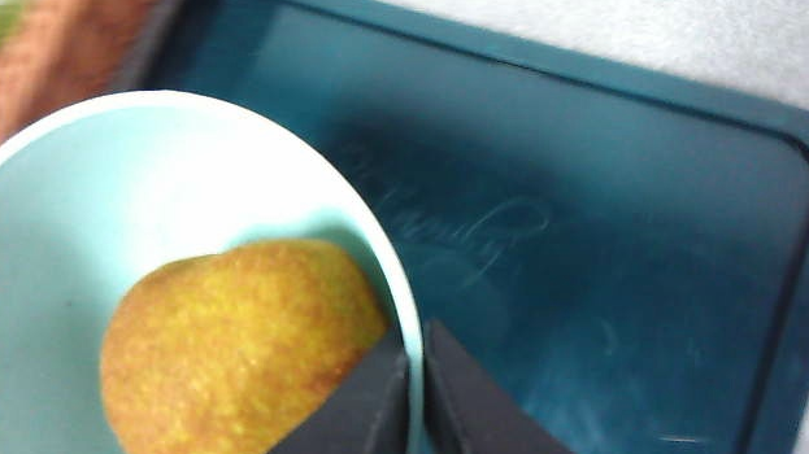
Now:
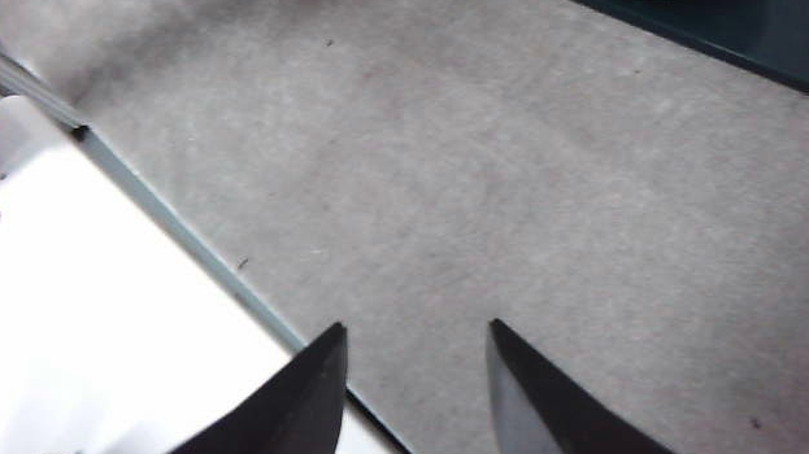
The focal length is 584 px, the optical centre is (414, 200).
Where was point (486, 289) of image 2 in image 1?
out of view
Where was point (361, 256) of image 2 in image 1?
out of view
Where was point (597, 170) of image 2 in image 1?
out of view
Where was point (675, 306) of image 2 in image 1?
out of view
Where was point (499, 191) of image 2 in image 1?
out of view
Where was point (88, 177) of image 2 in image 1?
out of view
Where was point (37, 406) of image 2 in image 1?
out of view
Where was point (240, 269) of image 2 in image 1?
out of view
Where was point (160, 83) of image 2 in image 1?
out of view
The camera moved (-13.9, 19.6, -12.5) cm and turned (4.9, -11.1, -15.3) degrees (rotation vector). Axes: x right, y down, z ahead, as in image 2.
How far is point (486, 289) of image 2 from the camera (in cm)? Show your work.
Same point in image 1: out of view, so can't triangulate
Depth ≈ 29.9 cm
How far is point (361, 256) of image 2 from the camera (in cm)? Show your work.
Same point in image 1: out of view, so can't triangulate
Depth ≈ 32.9 cm
